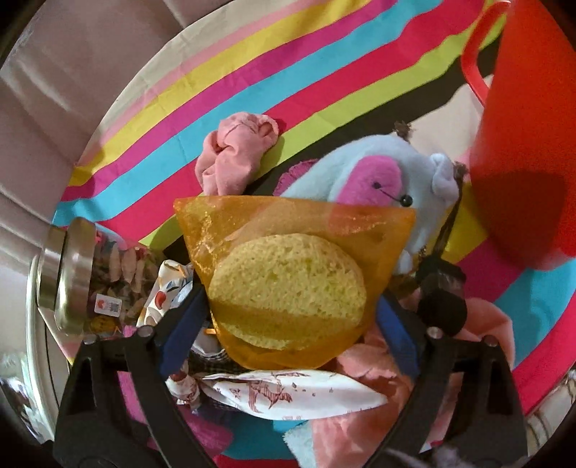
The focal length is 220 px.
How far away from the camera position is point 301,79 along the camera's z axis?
0.896ft

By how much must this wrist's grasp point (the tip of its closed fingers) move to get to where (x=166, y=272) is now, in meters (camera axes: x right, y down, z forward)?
(-0.116, 0.008, 0.049)

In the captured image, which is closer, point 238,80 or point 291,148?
point 291,148

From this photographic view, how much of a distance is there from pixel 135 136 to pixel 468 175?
1.554 ft

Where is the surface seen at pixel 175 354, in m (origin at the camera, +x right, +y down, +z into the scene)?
(-0.043, 0.048, 0.063)

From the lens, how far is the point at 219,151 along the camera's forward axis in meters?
0.222

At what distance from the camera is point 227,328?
0.333ft

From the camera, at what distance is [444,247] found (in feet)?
0.432

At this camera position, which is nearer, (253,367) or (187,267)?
(253,367)

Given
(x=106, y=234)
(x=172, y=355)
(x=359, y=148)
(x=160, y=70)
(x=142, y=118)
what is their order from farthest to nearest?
(x=142, y=118), (x=160, y=70), (x=106, y=234), (x=359, y=148), (x=172, y=355)

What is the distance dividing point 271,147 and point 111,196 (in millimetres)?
319

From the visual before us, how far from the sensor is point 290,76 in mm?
281

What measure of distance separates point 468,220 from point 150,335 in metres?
0.202

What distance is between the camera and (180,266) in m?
0.185

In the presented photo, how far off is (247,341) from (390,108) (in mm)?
246

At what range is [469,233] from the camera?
0.125 m

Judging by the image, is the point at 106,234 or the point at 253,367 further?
the point at 106,234

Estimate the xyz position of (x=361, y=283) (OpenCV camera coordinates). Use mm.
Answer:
(30, 25, 90)

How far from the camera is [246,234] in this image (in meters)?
0.088

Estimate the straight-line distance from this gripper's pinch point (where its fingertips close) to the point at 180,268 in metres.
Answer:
0.115

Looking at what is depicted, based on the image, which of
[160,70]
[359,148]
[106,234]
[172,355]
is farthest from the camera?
[160,70]

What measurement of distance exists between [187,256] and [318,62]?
33.1 cm

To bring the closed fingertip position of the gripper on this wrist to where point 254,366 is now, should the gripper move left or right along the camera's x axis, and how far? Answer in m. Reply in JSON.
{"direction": "left", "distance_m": 0.022}

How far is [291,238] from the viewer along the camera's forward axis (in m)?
0.085

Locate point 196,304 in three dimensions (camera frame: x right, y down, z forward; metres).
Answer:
(-0.043, 0.037, 0.091)

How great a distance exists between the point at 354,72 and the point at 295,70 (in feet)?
0.304

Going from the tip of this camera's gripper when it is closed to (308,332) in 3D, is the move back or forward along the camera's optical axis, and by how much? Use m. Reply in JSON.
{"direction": "back", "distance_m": 0.033}
